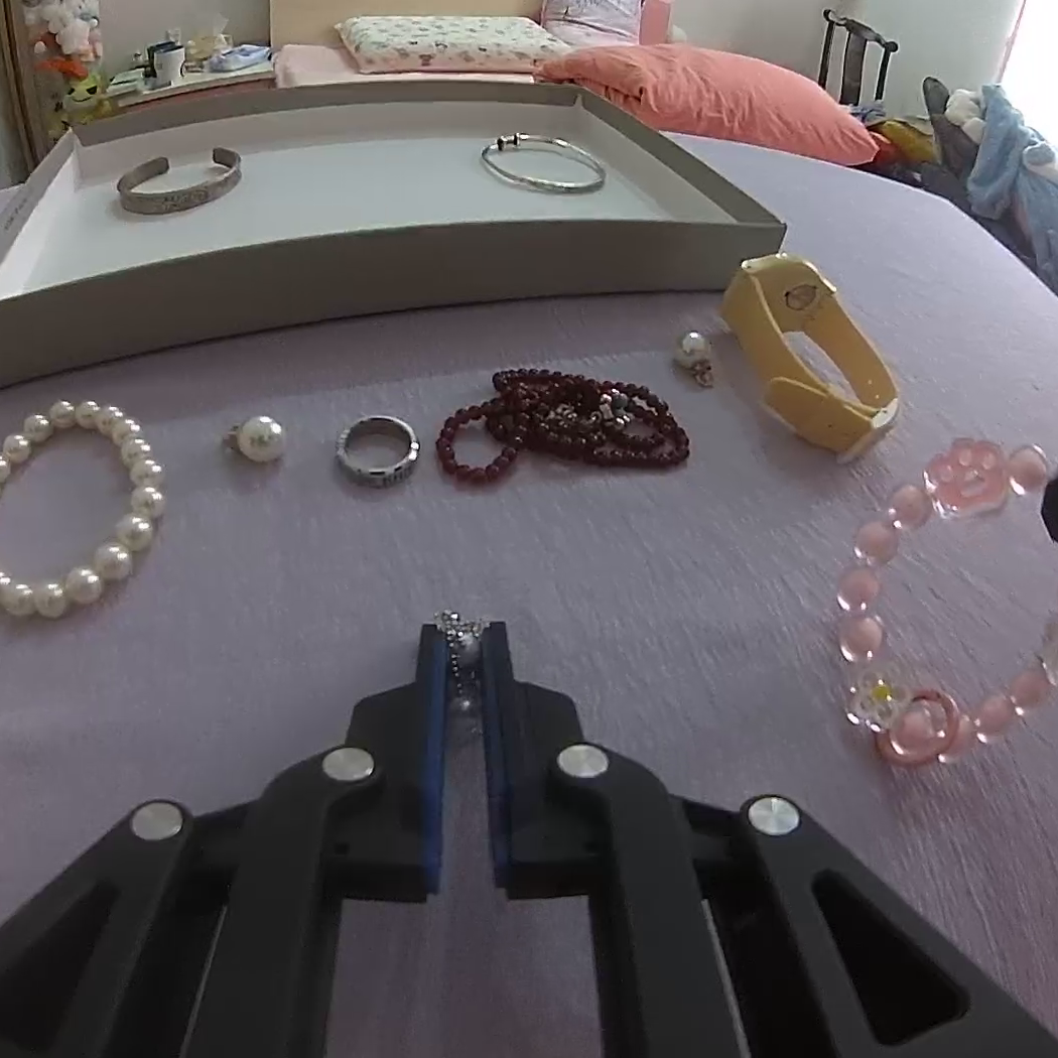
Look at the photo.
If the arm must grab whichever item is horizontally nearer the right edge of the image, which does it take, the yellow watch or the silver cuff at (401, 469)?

the yellow watch

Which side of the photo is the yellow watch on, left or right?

right

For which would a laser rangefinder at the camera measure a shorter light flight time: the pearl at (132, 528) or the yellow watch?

the pearl

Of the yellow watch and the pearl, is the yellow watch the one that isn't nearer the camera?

yes

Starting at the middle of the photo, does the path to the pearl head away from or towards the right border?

away from

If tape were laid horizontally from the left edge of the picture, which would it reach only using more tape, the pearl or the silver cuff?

the silver cuff

